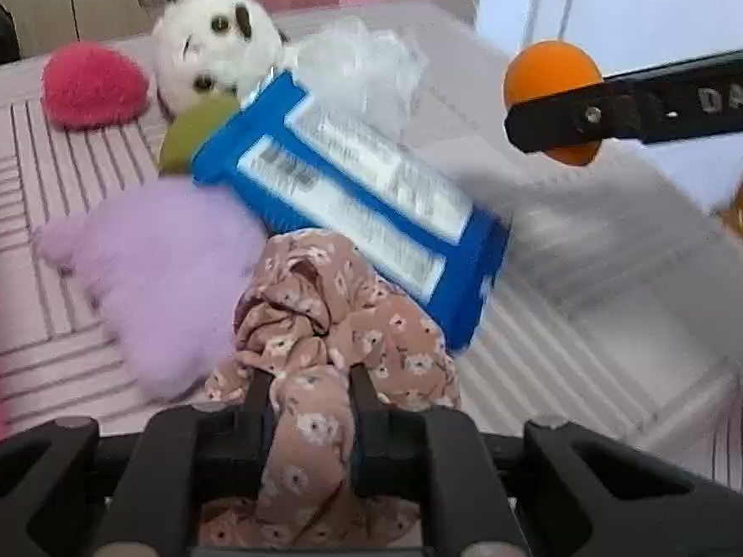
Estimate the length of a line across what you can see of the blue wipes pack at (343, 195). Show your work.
Physical size ~ 12.9 cm
Endpoints: (230, 119), (488, 292)
Size in the image = sqrt((488 - 230)**2 + (292 - 119)**2) = 311 px
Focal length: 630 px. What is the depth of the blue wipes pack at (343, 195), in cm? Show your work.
Depth = focal length * physical size / size in the image = 630 * 12.9 / 311 = 26.1 cm
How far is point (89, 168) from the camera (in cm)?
31.3
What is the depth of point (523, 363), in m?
0.232
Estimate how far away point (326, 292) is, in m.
0.146
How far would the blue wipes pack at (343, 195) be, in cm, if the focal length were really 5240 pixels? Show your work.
Depth = focal length * physical size / size in the image = 5240 * 12.9 / 311 = 217.4 cm
